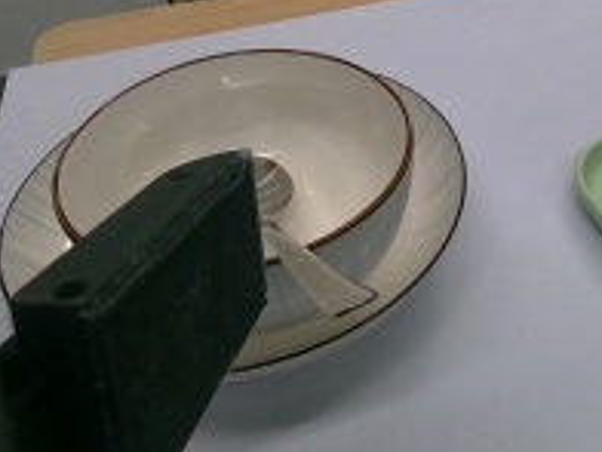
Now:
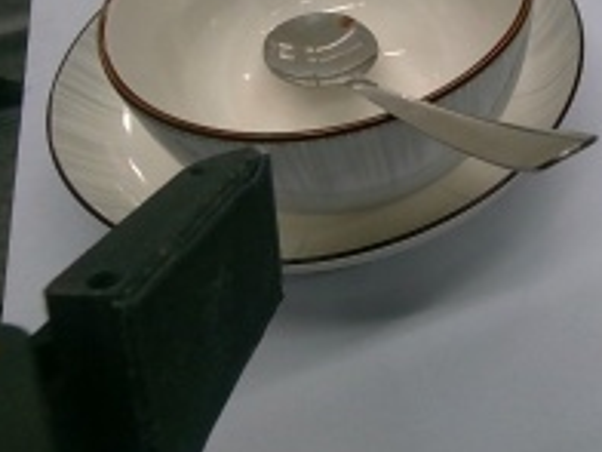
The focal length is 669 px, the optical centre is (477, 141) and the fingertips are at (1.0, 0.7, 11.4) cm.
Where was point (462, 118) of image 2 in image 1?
[324, 268]
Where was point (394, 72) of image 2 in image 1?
[307, 209]
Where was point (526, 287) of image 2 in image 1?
[402, 400]
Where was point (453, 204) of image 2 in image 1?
[341, 326]
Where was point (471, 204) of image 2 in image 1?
[355, 327]
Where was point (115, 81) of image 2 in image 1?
[58, 213]
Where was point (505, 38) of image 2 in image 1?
[385, 191]
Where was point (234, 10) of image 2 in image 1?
[175, 155]
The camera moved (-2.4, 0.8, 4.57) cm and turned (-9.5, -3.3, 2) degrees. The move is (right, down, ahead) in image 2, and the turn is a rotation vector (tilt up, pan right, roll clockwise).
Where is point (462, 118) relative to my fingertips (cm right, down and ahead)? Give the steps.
Same point in image 1: (324, 268)
Lens distortion: small
Without the rotation = (324, 268) rotated by (9.5, 3.3, -2) degrees = (369, 159)
Shift in x = 369 - 462 = -93 px
Pixels from centre = 369 - 477 = -108 px
Depth = (focal length * move right - pixels from centre * move ahead) / shift = (669 * (-2.4) - (-108) * 4.57) / (-93) = (-1605.6 - (-493.56)) / (-93) = -1112.04 / (-93) = 12.0 cm
Right of the camera = (x - centre x) * depth / focal length = (462 - 477) * 12.0 / 669 = -0.3 cm
Down from the camera = (y - centre y) * depth / focal length = (118 - 141) * 12.0 / 669 = -0.4 cm
From the fingertips = (right, down, depth) - fingertips = (-0.3, -0.4, 12.0) - (1.0, 0.7, 11.4) = (-1.3, -1.1, 0.6) cm
Between the fingers? maybe
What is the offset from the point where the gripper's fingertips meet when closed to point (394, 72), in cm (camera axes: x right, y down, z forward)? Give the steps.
Same point in image 1: (307, 209)
Lens distortion: small
Without the rotation = (307, 209) rotated by (9.5, 3.3, -2) degrees = (349, 103)
Shift in x = 349 - 394 = -45 px
Pixels from centre = 349 - 477 = -128 px
Depth = (focal length * move right - pixels from centre * move ahead) / shift = (669 * (-2.4) - (-128) * 4.57) / (-45) = (-1605.6 - (-584.96)) / (-45) = -1020.64 / (-45) = 22.7 cm
Right of the camera = (x - centre x) * depth / focal length = (394 - 477) * 22.7 / 669 = -2.8 cm
Down from the camera = (y - centre y) * depth / focal length = (72 - 141) * 22.7 / 669 = -2.3 cm
From the fingertips = (right, down, depth) - fingertips = (-2.8, -2.3, 22.7) - (1.0, 0.7, 11.4) = (-3.8, -3.0, 11.3) cm
Between the fingers? no
